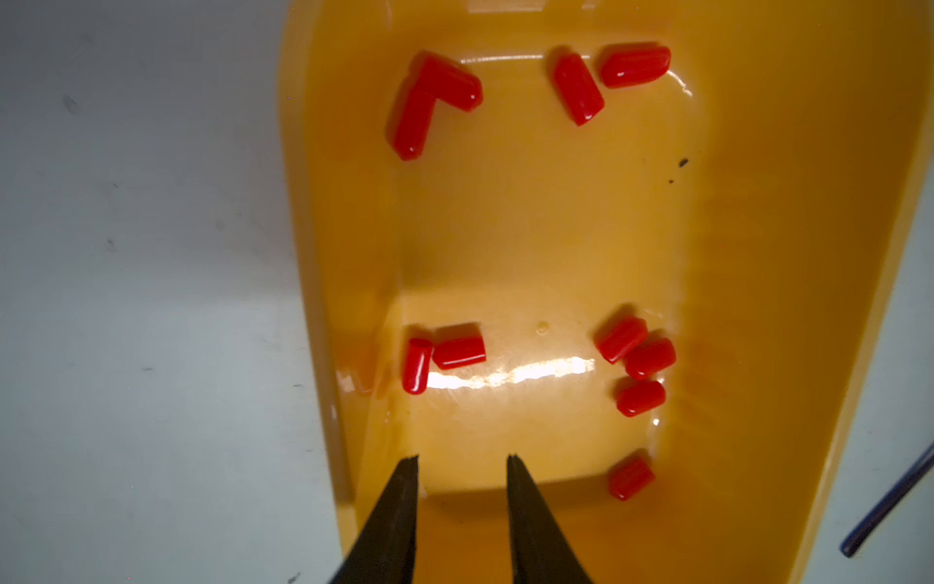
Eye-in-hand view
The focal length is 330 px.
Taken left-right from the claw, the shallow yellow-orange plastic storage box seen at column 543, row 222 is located 4 centimetres to the right.
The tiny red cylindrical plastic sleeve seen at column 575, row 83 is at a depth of 13 centimetres.
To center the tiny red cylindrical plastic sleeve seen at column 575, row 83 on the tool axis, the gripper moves 4 centimetres to the right and 10 centimetres up.
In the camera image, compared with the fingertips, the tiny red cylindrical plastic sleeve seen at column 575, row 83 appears higher.
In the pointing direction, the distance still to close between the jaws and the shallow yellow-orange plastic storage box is 8 centimetres.
